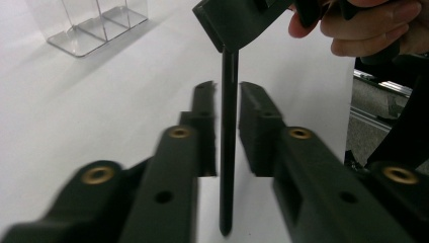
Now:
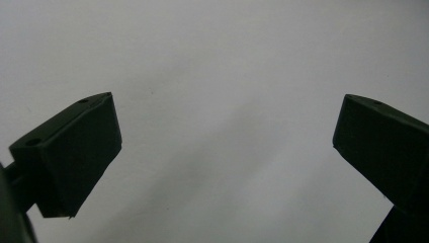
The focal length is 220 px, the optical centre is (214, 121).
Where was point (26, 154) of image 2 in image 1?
on the gripper
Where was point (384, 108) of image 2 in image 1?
on the gripper
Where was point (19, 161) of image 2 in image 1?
on the gripper
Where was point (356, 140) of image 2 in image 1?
on the gripper
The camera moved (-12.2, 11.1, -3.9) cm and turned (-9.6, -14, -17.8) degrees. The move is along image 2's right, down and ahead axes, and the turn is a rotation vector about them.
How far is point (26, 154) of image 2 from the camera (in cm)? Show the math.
Match in image 1: it moves with the camera, so can't triangulate
Depth by eye ≈ 5.3 cm
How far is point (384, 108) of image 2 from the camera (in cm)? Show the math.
Match in image 1: it moves with the camera, so can't triangulate
Depth by eye ≈ 7.2 cm
